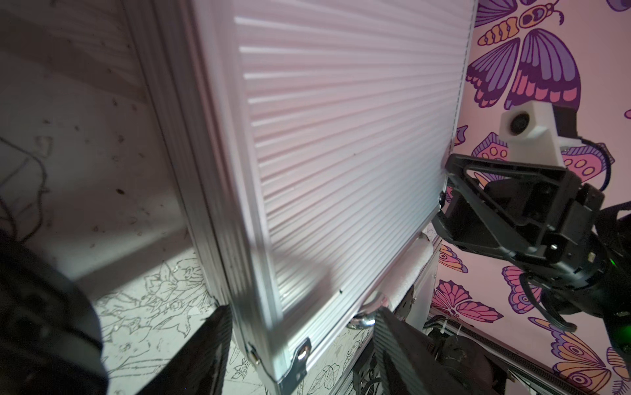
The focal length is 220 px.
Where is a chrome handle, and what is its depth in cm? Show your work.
Location: (362, 321)
Opposite edges: (356, 329), (385, 295)
Apparent size = sqrt((385 - 356)^2 + (329 - 295)^2) = 45 px
Physical size: about 2.6 cm
Depth = focal length * physical size / apparent size = 220 * 2.6 / 45 = 12.7 cm
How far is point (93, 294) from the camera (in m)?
0.090
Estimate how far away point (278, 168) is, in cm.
6.3
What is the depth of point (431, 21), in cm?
10.3
